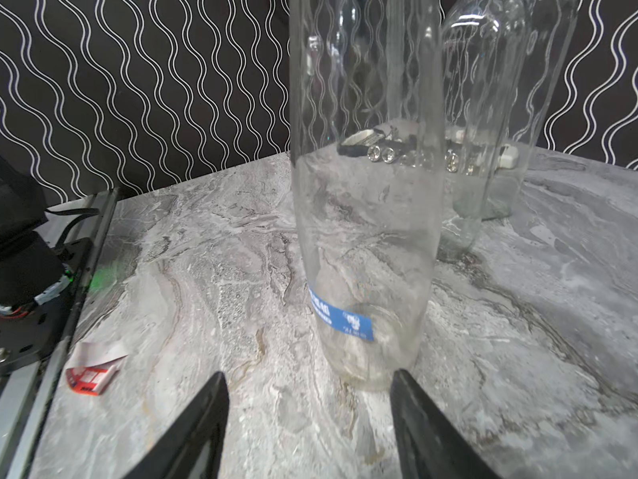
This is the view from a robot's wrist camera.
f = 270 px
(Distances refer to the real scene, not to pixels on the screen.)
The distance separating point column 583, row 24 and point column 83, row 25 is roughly 31.0 inches.
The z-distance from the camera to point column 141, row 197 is 19.6 inches.
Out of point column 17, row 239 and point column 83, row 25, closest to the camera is point column 17, row 239.
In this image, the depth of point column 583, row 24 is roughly 16.3 inches.
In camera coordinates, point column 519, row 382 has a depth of 7.5 inches.
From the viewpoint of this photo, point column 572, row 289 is 9.6 inches away.
